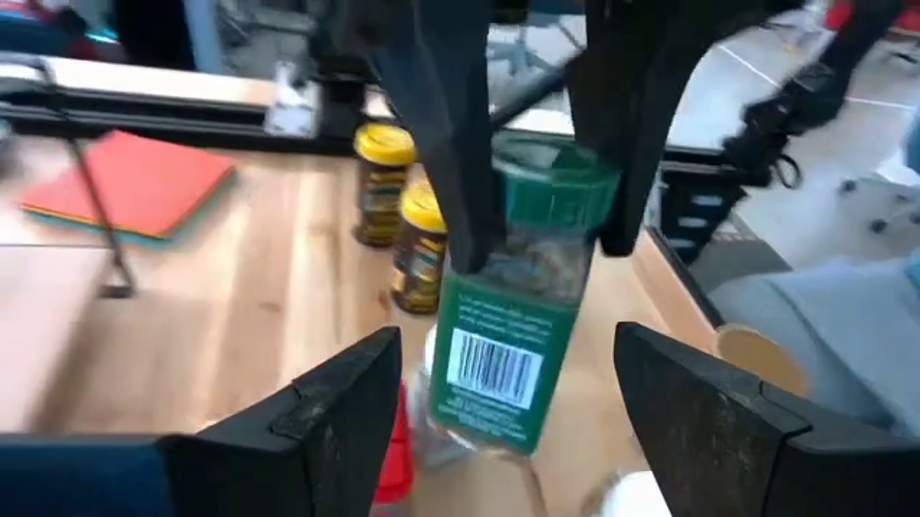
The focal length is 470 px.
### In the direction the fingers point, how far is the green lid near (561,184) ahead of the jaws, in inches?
0.8 in

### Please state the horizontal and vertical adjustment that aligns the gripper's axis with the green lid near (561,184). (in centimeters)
right 1.4 cm; up 3.4 cm

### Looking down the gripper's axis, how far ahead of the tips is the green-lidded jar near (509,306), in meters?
0.026 m

